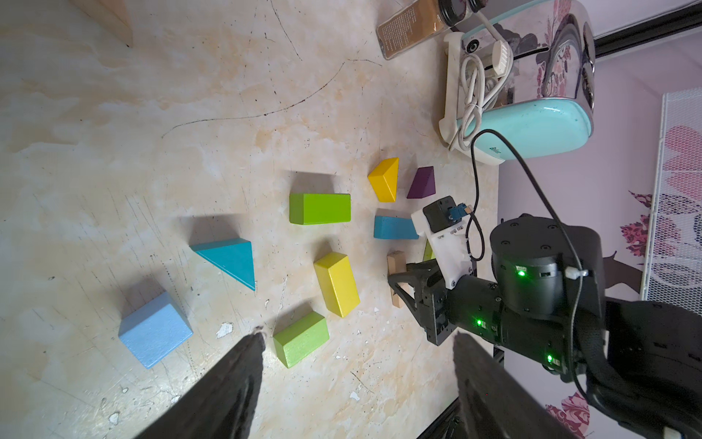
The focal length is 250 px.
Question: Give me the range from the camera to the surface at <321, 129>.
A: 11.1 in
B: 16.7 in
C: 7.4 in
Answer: A

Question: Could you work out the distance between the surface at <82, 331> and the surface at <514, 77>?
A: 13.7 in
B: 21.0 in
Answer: B

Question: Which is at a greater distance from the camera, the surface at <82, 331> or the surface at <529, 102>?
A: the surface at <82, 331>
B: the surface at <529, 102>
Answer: B

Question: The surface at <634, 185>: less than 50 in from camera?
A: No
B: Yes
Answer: B

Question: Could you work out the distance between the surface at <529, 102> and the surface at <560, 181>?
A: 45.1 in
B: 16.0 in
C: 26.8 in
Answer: B

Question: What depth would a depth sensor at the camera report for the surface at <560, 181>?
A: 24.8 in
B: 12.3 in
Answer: A

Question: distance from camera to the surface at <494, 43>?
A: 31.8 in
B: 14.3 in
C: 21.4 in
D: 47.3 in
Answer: B

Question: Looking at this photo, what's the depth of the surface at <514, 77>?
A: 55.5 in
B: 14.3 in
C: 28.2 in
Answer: B

